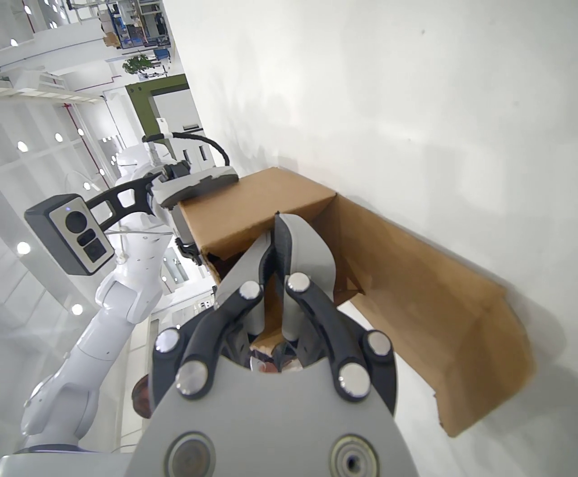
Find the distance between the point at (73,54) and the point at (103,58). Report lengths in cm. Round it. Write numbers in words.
fifty centimetres
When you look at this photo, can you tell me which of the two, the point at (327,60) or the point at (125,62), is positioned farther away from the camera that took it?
the point at (125,62)
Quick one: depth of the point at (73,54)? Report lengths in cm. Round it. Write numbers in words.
three hundred fifty-seven centimetres
